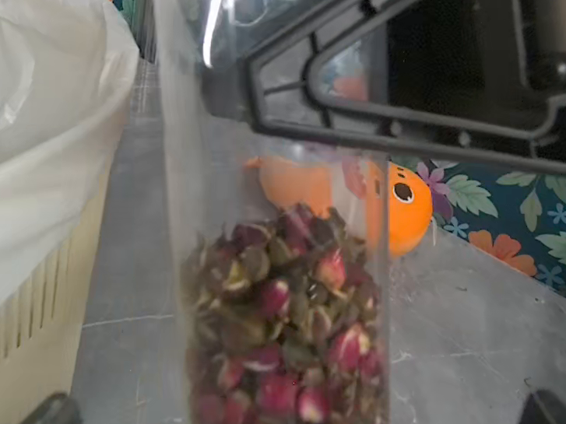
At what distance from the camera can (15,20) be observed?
25.9 centimetres

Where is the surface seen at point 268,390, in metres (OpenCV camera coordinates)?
(-0.003, 0.034, 0.117)

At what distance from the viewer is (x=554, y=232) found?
0.682m

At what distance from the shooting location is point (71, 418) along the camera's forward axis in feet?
0.324

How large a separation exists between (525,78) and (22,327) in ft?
0.782

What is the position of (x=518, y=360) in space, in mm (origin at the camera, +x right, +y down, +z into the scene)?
(250, 143, 569)

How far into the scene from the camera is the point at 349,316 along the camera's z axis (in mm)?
115

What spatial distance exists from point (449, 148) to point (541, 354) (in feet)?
1.854

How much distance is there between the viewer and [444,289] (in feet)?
2.027

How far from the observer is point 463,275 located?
2.112ft

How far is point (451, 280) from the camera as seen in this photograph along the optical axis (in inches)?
24.80

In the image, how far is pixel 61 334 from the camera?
0.966 feet

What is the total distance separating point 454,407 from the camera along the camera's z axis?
0.512m

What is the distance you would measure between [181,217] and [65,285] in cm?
16.9

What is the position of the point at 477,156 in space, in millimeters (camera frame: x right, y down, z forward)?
(38, -10, 99)

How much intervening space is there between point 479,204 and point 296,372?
655mm
